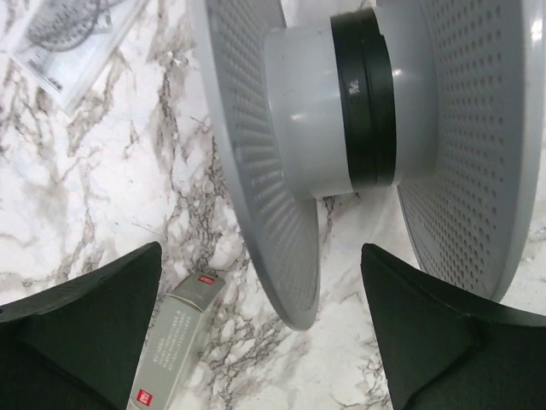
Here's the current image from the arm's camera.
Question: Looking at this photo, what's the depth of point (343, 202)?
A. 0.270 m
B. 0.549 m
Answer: A

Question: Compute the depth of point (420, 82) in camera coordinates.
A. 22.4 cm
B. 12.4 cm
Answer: B

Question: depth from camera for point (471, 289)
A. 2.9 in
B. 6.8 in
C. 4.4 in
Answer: C

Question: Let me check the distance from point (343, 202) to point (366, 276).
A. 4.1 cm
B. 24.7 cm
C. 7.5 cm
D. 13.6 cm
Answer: D

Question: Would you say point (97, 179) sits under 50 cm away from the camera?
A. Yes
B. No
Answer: A

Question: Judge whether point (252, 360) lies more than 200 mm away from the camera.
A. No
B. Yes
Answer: B

